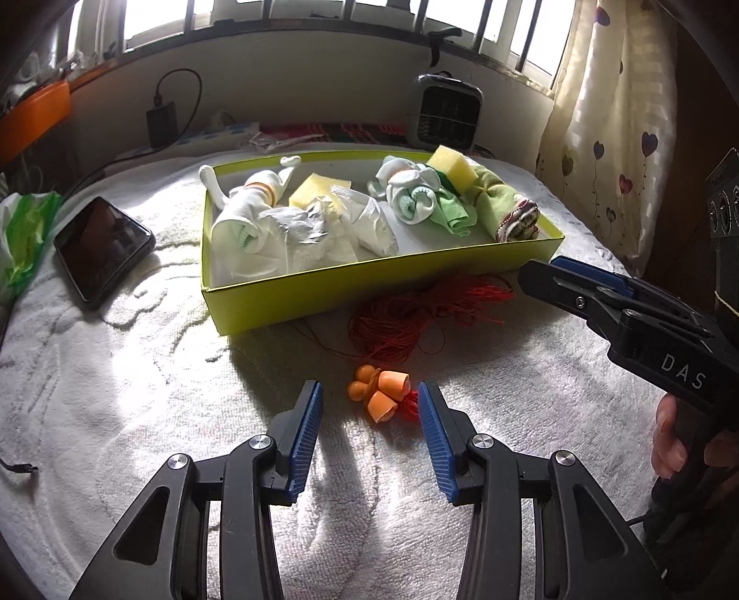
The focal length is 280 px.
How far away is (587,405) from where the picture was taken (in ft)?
0.469

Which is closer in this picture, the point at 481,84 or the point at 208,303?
the point at 208,303

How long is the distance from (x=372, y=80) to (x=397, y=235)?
0.419m

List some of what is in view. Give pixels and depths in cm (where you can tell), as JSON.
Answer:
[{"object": "curtain", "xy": [614, 129]}, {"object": "dark phone", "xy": [104, 251]}, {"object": "green plastic bag", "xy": [23, 235]}, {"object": "yellow-green box", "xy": [323, 291], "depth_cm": 13.7}, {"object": "white towel", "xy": [138, 369], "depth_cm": 11.8}]

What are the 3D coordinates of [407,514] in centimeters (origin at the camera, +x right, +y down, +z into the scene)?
(1.6, 8.6, 10.0)

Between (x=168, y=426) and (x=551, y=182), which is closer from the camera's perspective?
(x=168, y=426)

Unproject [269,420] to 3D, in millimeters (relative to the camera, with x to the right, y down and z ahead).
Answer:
(-45, 48, 118)

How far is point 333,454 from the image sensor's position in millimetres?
114

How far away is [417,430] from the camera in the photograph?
0.126m

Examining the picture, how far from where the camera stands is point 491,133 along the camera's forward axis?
528 millimetres

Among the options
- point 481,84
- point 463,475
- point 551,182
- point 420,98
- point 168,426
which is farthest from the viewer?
point 551,182

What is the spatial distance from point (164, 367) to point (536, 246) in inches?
10.46

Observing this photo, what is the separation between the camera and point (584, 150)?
0.422 meters

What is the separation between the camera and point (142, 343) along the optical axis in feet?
0.416

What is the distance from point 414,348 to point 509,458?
0.298 feet

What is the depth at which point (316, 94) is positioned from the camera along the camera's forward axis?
392 mm

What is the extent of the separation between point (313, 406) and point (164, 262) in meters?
0.159

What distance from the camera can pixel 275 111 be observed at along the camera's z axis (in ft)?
1.288
